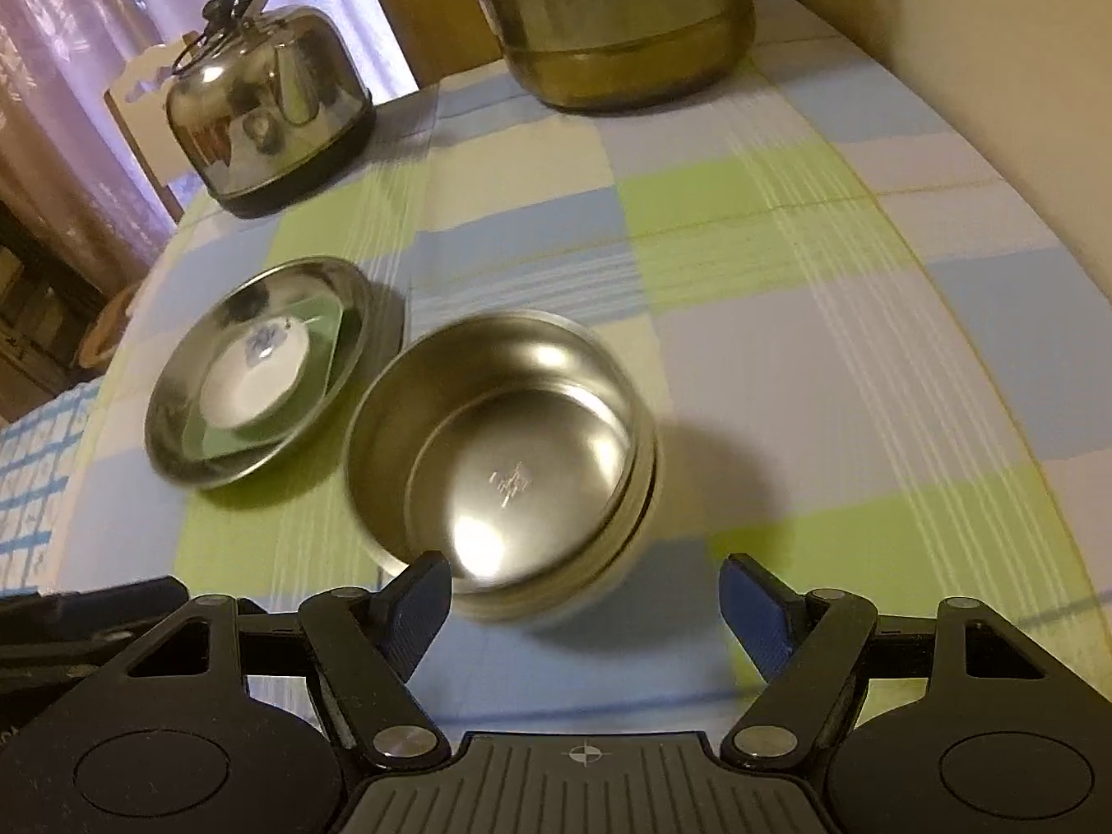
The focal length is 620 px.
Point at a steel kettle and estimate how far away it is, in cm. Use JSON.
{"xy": [267, 105], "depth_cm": 50.0}
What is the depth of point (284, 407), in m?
0.390
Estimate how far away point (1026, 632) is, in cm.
20.2
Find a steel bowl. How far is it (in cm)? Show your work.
Position in the image: (501, 436)
Opposite edges: (346, 488), (649, 414)
Apparent span = √((649 - 346)² + (488 - 414)²) = 312 px
Real span ≈ 11.5 cm
Distance = focal length · real span / apparent span = 620 · 11.5 / 312 = 22.9 cm
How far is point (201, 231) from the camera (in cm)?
62.4
